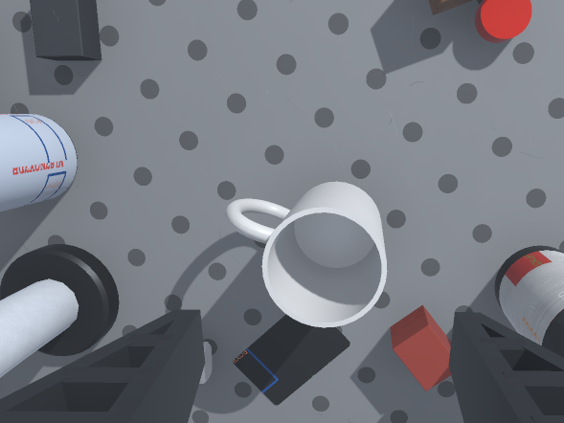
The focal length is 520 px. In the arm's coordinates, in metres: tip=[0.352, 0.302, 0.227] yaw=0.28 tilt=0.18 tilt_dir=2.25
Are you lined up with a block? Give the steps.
Block: pixel (422, 347)
Going straight down, the gripper lands at: (356, 172)
Error right in the image ≈ 0.051 m
Error up in the image ≈ -0.121 m
Image right, in the arm's axes = (cos(yaw), sin(yaw)) = (cos(0.28), sin(0.28)) = (0.961, 0.276)
Image up, in the arm's axes = (-sin(yaw), cos(yaw)) = (-0.276, 0.961)
Move = error right × image right + error up × image up = 0.051 × (0.961, 0.276) + (-0.121) × (-0.276, 0.961) = (0.082, -0.102) m
Goal = tip + move = (0.352, 0.302) + (0.082, -0.102) = (0.434, 0.200) m
Distance to move = √(0.082² + (-0.102)²) = 0.131 m
Lined up (within 0.02 m)? 0.131 ≥ 0.02, so no
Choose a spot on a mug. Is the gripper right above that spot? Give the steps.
Mug: pixel (320, 253)
Going straight down, the gripper lands at: (356, 172)
Error right in the image ≈ -0.027 m
Error up in the image ≈ -0.063 m
Image right, in the arm's axes = (cos(yaw), sin(yaw)) = (cos(0.28), sin(0.28)) = (0.961, 0.276)
Image up, in the arm's axes = (-sin(yaw), cos(yaw)) = (-0.276, 0.961)
Move = error right × image right + error up × image up = -0.027 × (0.961, 0.276) + (-0.063) × (-0.276, 0.961) = (-0.009, -0.068) m
Goal = tip + move = (0.352, 0.302) + (-0.009, -0.068) = (0.343, 0.234) m
Distance to move = √((-0.009)² + (-0.068)²) = 0.069 m
Lined up (within 0.02 m)? 0.069 ≥ 0.02, so no
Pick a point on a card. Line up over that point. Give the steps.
Card: pixel (289, 356)
Going straight down, the gripper lands at: (356, 172)
Error right in the image ≈ -0.052 m
Error up in the image ≈ -0.152 m
Image right, in the arm's axes = (cos(yaw), sin(yaw)) = (cos(0.28), sin(0.28)) = (0.961, 0.276)
Image up, in the arm's axes = (-sin(yaw), cos(yaw)) = (-0.276, 0.961)
Move = error right × image right + error up × image up = -0.052 × (0.961, 0.276) + (-0.152) × (-0.276, 0.961) = (-0.008, -0.160) m
Goal = tip + move = (0.352, 0.302) + (-0.008, -0.160) = (0.344, 0.142) m
Distance to move = √((-0.008)² + (-0.160)²) = 0.160 m
Lined up before moving (within 0.02 m)? 0.160 ≥ 0.02, so no
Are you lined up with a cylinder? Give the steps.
Cylinder: pixel (502, 19)
Going straight down, the gripper lands at: (356, 172)
Error right in the image ≈ 0.094 m
Error up in the image ≈ 0.106 m
Image right, in the arm's axes = (cos(yaw), sin(yaw)) = (cos(0.28), sin(0.28)) = (0.961, 0.276)
Image up, in the arm's axes = (-sin(yaw), cos(yaw)) = (-0.276, 0.961)
Move = error right × image right + error up × image up = 0.094 × (0.961, 0.276) + 0.106 × (-0.276, 0.961) = (0.061, 0.128) m
Goal = tip + move = (0.352, 0.302) + (0.061, 0.128) = (0.413, 0.430) m
Distance to move = √(0.061² + 0.128²) = 0.142 m
Lined up (within 0.02 m)? 0.142 ≥ 0.02, so no
